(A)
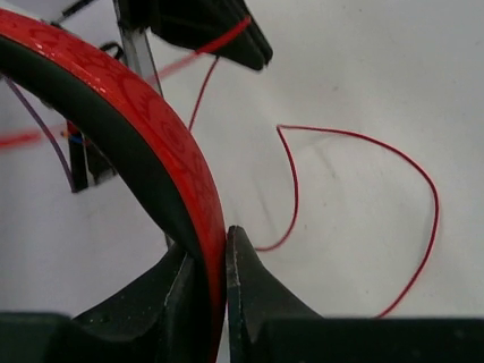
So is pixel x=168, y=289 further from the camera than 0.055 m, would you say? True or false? True.
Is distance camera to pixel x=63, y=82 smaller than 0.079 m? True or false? False.
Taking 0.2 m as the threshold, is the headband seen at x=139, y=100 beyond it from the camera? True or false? False.
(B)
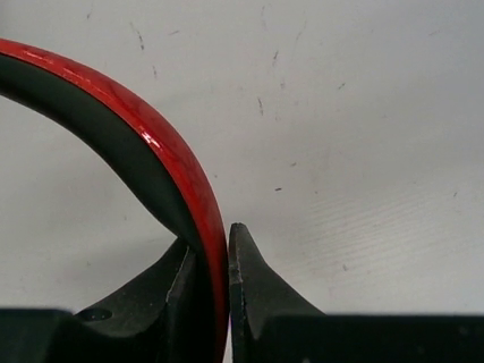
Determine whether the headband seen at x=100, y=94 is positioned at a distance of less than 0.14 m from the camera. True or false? True.
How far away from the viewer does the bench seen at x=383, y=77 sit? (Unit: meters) The depth is 0.332 m.
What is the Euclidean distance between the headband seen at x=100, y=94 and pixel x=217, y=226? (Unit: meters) It's about 0.045 m.
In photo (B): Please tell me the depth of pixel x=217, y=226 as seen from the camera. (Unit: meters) 0.120 m.
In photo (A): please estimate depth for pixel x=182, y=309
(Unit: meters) Roughly 0.092 m.
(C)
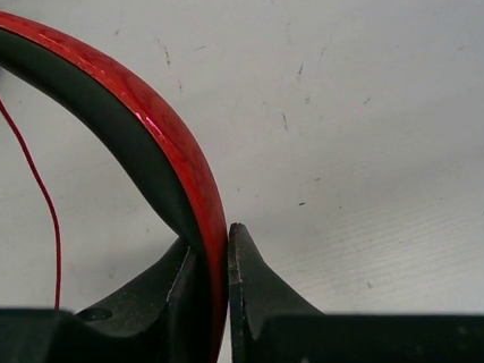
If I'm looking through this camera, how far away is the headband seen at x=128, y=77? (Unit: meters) 0.116 m or so.
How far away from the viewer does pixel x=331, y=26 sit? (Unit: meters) 0.364 m or so.
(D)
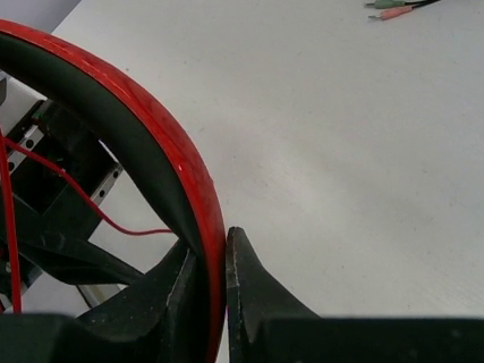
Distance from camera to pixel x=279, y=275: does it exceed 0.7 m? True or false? False.
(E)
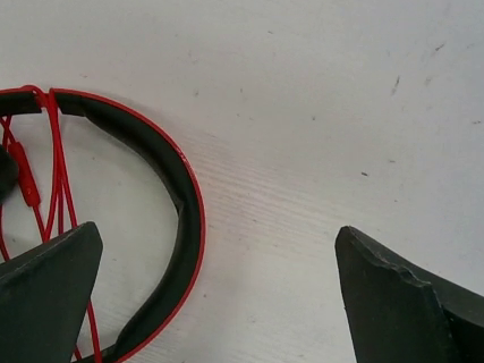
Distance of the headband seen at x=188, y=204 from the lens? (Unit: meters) I'd estimate 0.271 m.
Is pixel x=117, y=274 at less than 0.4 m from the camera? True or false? True.
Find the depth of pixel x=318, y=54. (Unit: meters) It's roughly 0.316 m from the lens.
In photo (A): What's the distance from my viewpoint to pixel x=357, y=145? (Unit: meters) Depth: 0.462 m.
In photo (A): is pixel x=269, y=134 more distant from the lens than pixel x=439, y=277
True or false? True.
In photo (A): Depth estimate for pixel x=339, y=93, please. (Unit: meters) Somewhere near 0.502 m.
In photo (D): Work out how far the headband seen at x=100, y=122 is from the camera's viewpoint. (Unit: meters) I'd say 0.114 m.
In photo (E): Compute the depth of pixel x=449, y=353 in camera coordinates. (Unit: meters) About 0.076 m from the camera.
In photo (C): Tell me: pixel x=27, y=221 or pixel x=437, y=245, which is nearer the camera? Pixel x=437, y=245 is nearer.
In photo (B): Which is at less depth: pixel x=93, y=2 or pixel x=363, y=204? That would be pixel x=363, y=204.
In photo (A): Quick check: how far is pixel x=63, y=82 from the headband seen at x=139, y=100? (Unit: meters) 0.019 m
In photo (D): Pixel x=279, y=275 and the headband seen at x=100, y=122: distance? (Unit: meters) I get 0.346 m.
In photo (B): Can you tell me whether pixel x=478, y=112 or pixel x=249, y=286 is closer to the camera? Pixel x=249, y=286 sits closer.
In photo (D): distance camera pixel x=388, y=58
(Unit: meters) Its depth is about 0.489 m.
